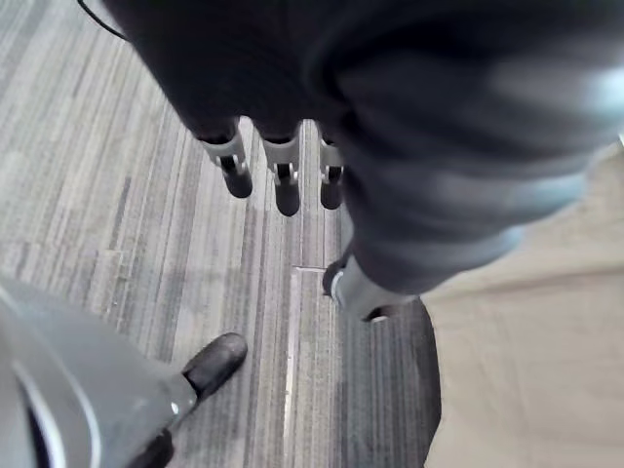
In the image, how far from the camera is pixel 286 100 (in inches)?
2.36

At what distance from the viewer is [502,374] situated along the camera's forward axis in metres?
0.305

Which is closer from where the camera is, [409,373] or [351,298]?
[351,298]

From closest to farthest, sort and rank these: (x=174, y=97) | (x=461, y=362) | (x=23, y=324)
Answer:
(x=174, y=97), (x=23, y=324), (x=461, y=362)

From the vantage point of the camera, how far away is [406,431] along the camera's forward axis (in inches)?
21.57

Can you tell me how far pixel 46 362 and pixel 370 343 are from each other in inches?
20.26

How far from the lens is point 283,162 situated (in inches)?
5.80

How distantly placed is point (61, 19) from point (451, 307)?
39.39 inches

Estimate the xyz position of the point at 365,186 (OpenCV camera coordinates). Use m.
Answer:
(0.009, -0.012, 0.060)

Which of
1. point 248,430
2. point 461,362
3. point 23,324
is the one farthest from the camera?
point 248,430

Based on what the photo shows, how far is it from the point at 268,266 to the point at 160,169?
0.294 meters

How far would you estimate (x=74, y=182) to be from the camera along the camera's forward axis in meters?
0.543

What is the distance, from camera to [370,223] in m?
0.067

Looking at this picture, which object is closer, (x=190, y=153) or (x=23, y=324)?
(x=23, y=324)

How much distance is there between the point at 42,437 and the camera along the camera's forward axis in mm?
131

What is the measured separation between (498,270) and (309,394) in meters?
0.384

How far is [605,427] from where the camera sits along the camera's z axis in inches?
8.47

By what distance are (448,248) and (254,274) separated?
0.535m

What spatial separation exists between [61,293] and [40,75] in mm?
468

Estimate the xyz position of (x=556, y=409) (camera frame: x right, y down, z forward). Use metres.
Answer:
(0.203, 0.143, 0.252)

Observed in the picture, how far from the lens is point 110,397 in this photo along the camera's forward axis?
0.176m

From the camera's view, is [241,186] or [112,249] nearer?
[241,186]

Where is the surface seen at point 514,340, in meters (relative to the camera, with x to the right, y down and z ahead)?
(0.194, 0.097, 0.295)
